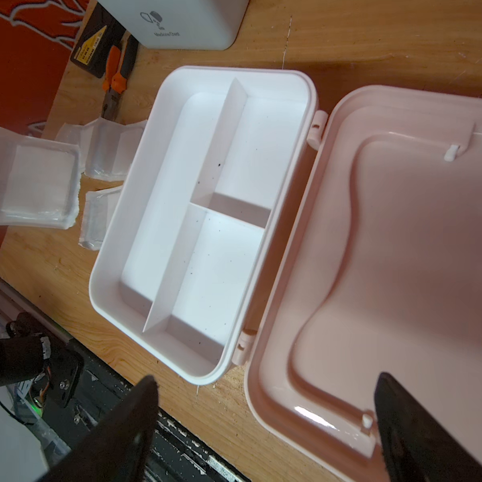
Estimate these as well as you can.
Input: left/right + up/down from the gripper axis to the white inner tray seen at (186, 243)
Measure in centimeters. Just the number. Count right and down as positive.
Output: -7.1, 2.0
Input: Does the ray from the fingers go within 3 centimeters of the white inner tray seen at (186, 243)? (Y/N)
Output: N.
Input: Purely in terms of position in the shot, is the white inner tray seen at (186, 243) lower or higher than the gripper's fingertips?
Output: Higher.
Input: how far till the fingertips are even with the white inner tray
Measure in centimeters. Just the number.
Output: 13.9
